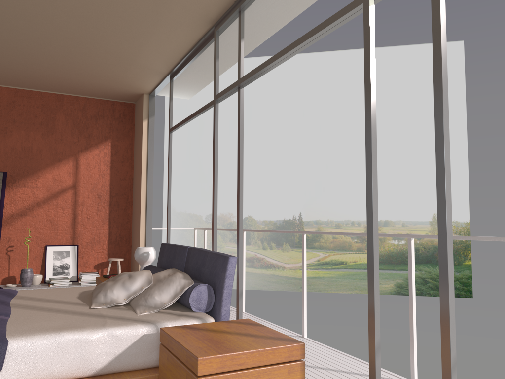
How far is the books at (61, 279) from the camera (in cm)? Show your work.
Opposite edges: (49, 280), (69, 279)
True size ~ 28.3 cm
Size in the image = sqrt((69 - 49)**2 + (280 - 279)**2) = 20 px
Focal length ~ 440 px
Depth = focal length * true size / size in the image = 440 * 28.3 / 20 = 622.6 cm
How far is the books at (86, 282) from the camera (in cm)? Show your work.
Opposite edges: (79, 282), (96, 282)
True size ~ 23.9 cm
Size in the image = 96 - 79 = 17 px
Depth = focal length * true size / size in the image = 440 * 23.9 / 17 = 618.6 cm
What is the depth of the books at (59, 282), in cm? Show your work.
Opposite edges: (50, 282), (69, 281)
True size ~ 27.9 cm
Size in the image = sqrt((69 - 50)**2 + (282 - 281)**2) = 19 px
Depth = focal length * true size / size in the image = 440 * 27.9 / 19 = 646.1 cm
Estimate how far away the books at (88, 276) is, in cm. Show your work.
Opposite edges: (78, 276), (99, 276)
True size ~ 30.7 cm
Size in the image = 99 - 78 = 21 px
Depth = focal length * true size / size in the image = 440 * 30.7 / 21 = 643.2 cm
